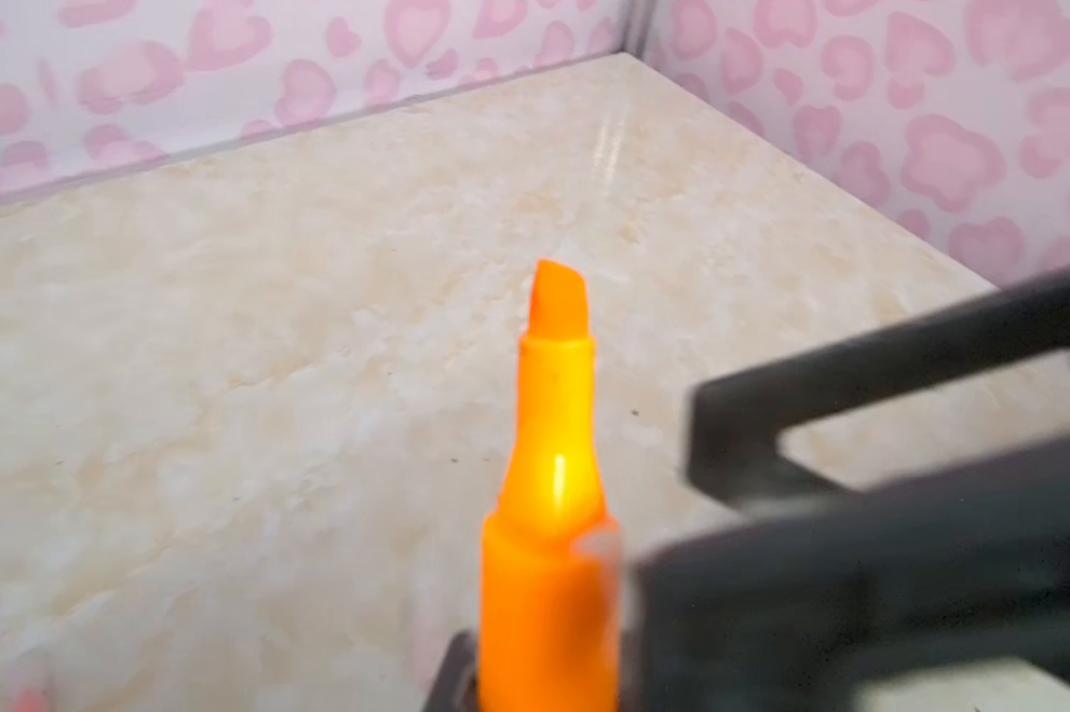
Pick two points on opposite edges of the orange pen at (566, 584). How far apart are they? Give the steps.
Real span ≈ 1.3 cm
Edges: (483, 584), (617, 585)
Span in pixels = √((617 - 483)² + (585 - 584)²) = 134 px
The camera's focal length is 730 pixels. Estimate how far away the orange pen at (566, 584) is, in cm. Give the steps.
Distance = focal length · real span / span in pixels = 730 · 1.3 / 134 = 7.1 cm
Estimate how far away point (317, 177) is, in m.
0.58
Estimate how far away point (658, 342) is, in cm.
49.8
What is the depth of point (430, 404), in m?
0.43
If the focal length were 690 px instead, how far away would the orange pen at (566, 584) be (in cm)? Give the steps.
Distance = focal length · real span / span in pixels = 690 · 1.3 / 134 = 6.7 cm
